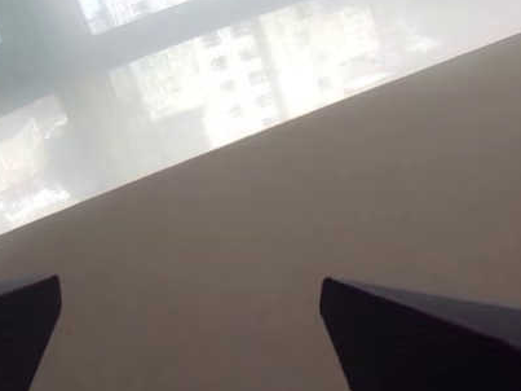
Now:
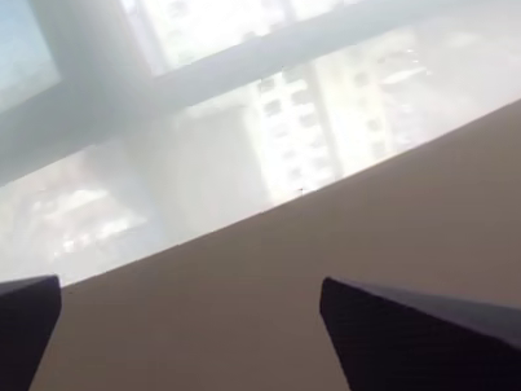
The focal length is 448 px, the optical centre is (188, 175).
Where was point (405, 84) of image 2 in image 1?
[358, 43]
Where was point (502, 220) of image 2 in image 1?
[463, 152]
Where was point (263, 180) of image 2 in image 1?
[208, 141]
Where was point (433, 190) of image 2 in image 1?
[387, 132]
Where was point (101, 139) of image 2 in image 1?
[40, 97]
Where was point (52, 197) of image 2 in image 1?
out of view
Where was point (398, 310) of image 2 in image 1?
on the gripper
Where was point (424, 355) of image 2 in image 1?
on the gripper
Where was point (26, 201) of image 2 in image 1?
out of view
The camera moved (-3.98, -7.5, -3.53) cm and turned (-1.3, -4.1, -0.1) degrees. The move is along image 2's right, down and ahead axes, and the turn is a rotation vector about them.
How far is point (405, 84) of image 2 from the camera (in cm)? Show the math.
In image 1: (358, 43)
Lens distortion: too large to triangulate
Depth by eye ≈ 67.1 cm
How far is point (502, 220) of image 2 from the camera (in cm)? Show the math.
In image 1: (463, 152)
Lens distortion: too large to triangulate
Depth by eye ≈ 37.3 cm
